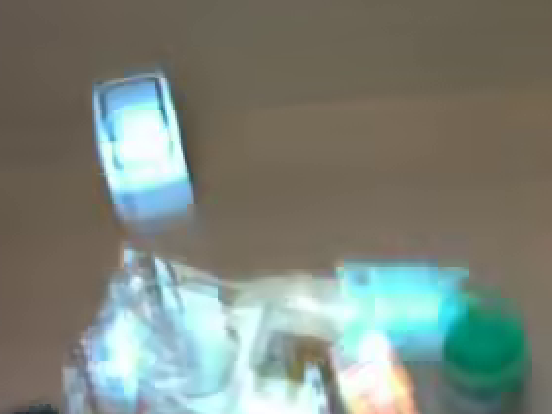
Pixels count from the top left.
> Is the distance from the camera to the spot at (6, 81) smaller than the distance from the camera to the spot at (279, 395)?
No
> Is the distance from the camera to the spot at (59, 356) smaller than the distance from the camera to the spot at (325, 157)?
Yes
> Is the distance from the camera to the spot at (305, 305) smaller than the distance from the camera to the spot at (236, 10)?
Yes
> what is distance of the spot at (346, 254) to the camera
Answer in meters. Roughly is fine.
It's roughly 0.68 m from the lens.
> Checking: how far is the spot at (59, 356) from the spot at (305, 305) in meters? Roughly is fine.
Just about 0.24 m.
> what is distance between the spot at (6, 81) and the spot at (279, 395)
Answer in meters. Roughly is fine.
roughly 0.58 m
